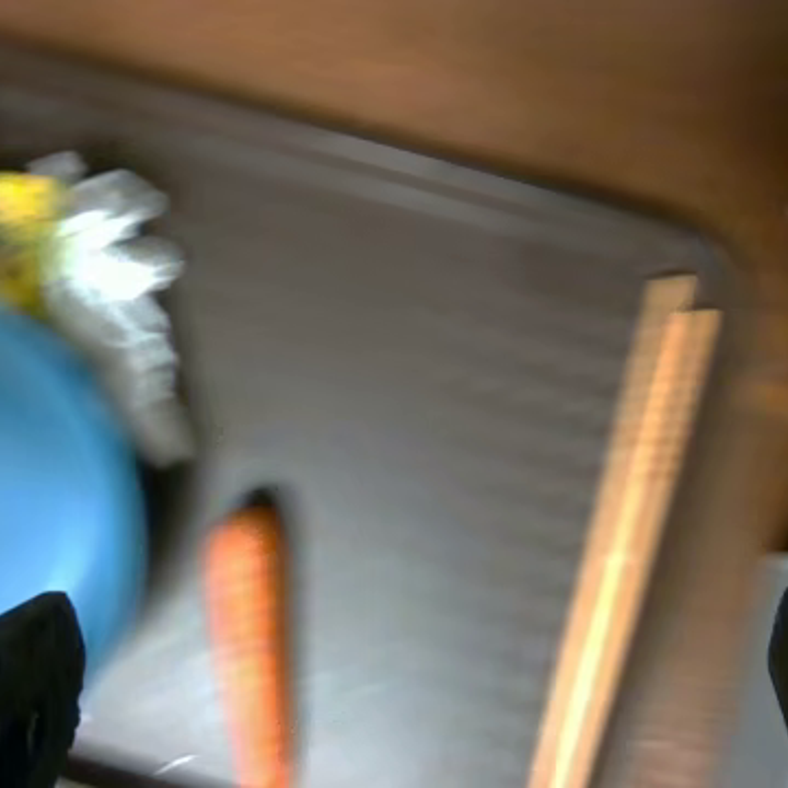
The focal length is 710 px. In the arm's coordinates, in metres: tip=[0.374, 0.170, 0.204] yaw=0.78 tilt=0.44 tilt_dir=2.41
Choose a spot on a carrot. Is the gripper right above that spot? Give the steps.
Carrot: pixel (244, 576)
Spot straight below the gripper: (426, 479)
Error right in the image ≈ -0.073 m
Error up in the image ≈ -0.037 m
Image right, in the arm's axes = (cos(yaw), sin(yaw)) = (cos(0.78), sin(0.78)) = (0.711, 0.703)
Image up, in the arm's axes = (-sin(yaw), cos(yaw)) = (-0.703, 0.711)
Move = error right × image right + error up × image up = -0.073 × (0.711, 0.703) + (-0.037) × (-0.703, 0.711) = (-0.026, -0.078) m
New position = tip + move = (0.374, 0.170) + (-0.026, -0.078) = (0.348, 0.092) m
Distance to move = √((-0.026)² + (-0.078)²) = 0.082 m
Lined up (within 0.02 m)? 0.082 ≥ 0.02, so no
